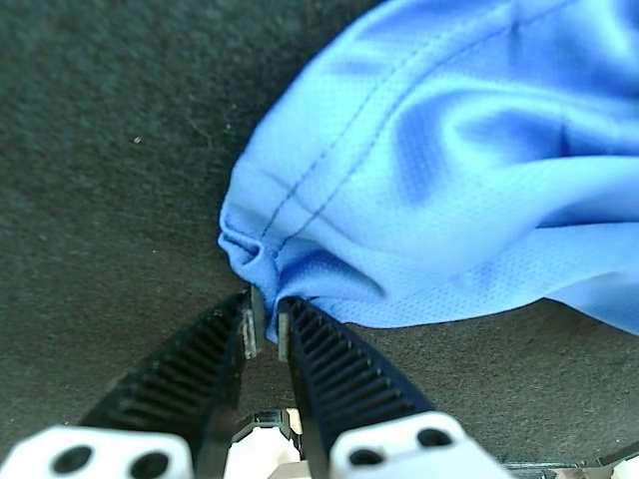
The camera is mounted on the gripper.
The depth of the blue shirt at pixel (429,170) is 11.8 cm.
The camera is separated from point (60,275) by 14.8 cm.
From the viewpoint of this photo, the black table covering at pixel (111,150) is 12.3 cm away.
